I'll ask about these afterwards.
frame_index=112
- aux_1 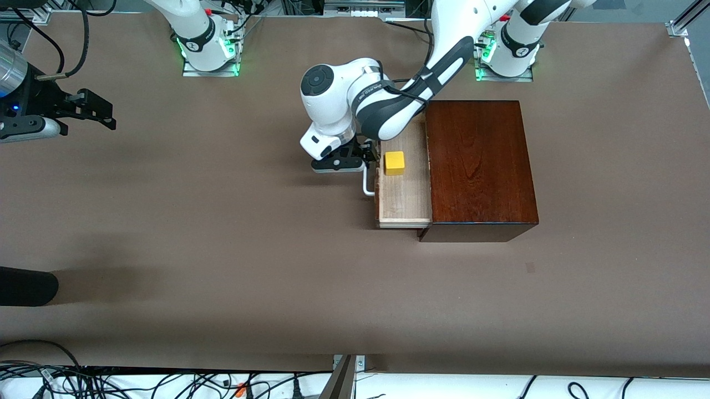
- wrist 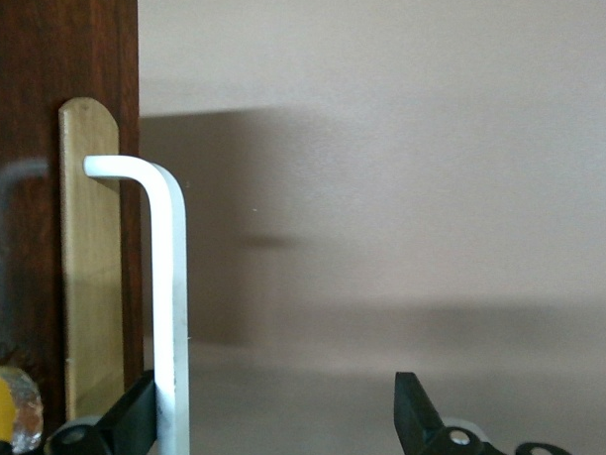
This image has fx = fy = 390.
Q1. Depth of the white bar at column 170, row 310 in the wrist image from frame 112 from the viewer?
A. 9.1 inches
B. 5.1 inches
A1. B.

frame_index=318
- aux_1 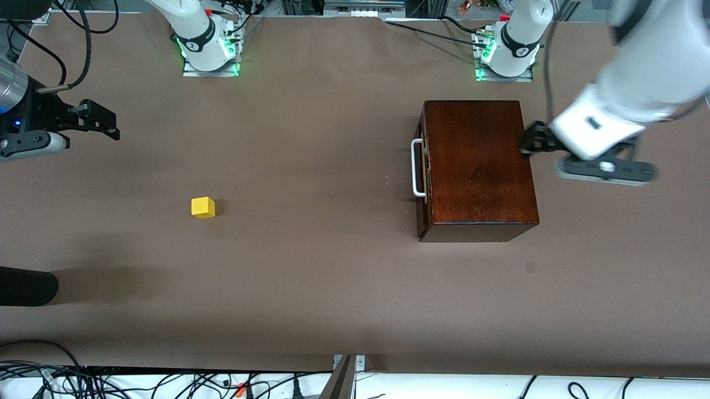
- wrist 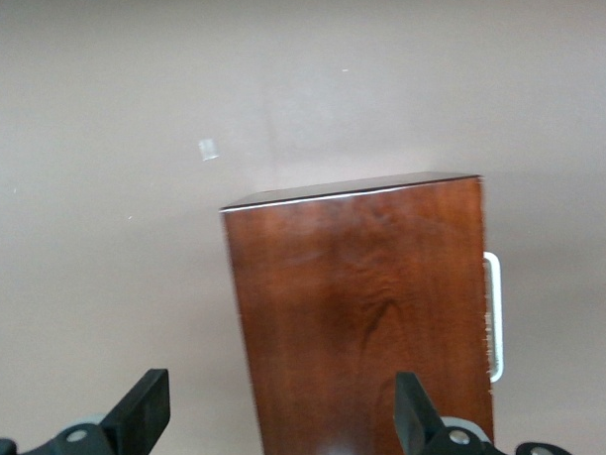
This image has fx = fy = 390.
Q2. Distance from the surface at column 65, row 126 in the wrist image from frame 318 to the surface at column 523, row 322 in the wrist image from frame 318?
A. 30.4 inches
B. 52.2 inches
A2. A.

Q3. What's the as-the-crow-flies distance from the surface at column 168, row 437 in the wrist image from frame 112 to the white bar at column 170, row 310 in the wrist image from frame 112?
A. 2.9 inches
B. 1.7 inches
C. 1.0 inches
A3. B.

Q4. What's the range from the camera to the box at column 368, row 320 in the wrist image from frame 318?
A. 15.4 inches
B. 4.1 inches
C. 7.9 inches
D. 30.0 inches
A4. A.

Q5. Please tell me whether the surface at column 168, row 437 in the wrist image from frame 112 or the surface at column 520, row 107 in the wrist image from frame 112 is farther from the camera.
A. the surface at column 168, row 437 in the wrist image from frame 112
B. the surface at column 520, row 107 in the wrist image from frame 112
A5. B.

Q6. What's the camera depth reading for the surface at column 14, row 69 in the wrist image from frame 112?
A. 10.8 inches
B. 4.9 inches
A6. B.

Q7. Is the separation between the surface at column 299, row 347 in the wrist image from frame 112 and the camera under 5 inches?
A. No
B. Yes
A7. A.

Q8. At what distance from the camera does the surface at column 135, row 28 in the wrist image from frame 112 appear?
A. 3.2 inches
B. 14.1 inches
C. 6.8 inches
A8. C.

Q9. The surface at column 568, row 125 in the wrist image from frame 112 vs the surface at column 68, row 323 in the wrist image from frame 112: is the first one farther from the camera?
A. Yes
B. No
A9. A.

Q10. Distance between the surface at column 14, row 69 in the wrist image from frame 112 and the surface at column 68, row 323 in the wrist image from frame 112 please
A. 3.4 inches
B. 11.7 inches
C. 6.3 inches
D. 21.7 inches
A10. A.

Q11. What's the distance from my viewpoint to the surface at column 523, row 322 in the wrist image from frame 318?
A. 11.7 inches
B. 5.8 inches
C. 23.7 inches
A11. C.

